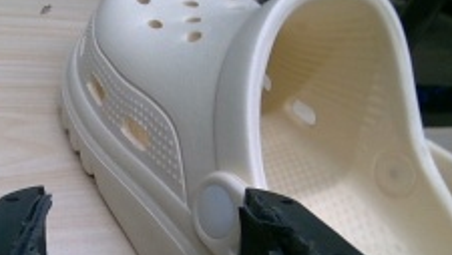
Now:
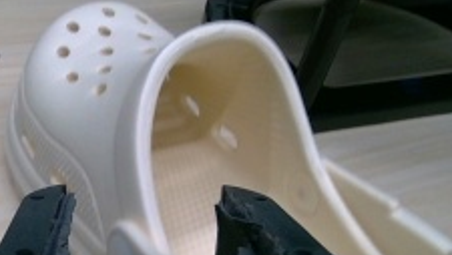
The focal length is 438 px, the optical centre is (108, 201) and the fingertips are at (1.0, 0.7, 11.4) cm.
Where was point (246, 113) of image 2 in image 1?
[335, 86]
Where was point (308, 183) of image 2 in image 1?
[406, 163]
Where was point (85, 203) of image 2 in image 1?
[165, 155]
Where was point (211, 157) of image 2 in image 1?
[282, 132]
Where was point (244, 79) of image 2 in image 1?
[342, 48]
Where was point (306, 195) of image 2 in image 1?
[400, 176]
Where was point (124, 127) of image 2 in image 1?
[230, 70]
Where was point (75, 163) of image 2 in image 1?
[159, 111]
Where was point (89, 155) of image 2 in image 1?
[178, 103]
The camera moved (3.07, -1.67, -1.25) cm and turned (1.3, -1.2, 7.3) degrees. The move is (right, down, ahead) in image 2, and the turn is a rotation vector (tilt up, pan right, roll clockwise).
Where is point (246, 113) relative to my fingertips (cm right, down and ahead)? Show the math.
In image 1: (335, 86)
Lens distortion: small
Without the rotation = (335, 86) rotated by (-1.3, 1.2, -7.3) degrees = (329, 67)
Parallax in x = 329 - 246 = 83 px
Pixels from centre = 329 - 108 = 221 px
Depth = (focal length * move right - pixels from centre * move ahead) / parallax = (438 * 3.07 - 221 * (-1.25)) / 83 = (1344.66 - (-276.25)) / 83 = 1620.91 / 83 = 19.5 cm
Right of the camera = (x - centre x) * depth / focal length = (246 - 108) * 19.5 / 438 = 6.1 cm
Down from the camera = (y - centre y) * depth / focal length = (113 - 201) * 19.5 / 438 = -3.9 cm
Offset = (right, down, depth) - fingertips = (6.1, -3.9, 19.5) - (1.0, 0.7, 11.4) = (5.1, -4.6, 8.1) cm
Would closing now pinch that exact spot? no
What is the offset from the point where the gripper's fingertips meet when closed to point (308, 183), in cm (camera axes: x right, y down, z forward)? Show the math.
In image 1: (406, 163)
Lens distortion: small
Without the rotation = (406, 163) rotated by (-1.3, 1.2, -7.3) degrees = (412, 134)
Parallax in x = 412 - 308 = 104 px
Pixels from centre = 412 - 108 = 304 px
Depth = (focal length * move right - pixels from centre * move ahead) / parallax = (438 * 3.07 - 304 * (-1.25)) / 104 = (1344.66 - (-380)) / 104 = 1724.66 / 104 = 16.6 cm
Right of the camera = (x - centre x) * depth / focal length = (308 - 108) * 16.6 / 438 = 7.6 cm
Down from the camera = (y - centre y) * depth / focal length = (183 - 201) * 16.6 / 438 = -0.7 cm
Offset = (right, down, depth) - fingertips = (7.6, -0.7, 16.6) - (1.0, 0.7, 11.4) = (6.6, -1.4, 5.2) cm
Would closing now pinch that exact spot? no
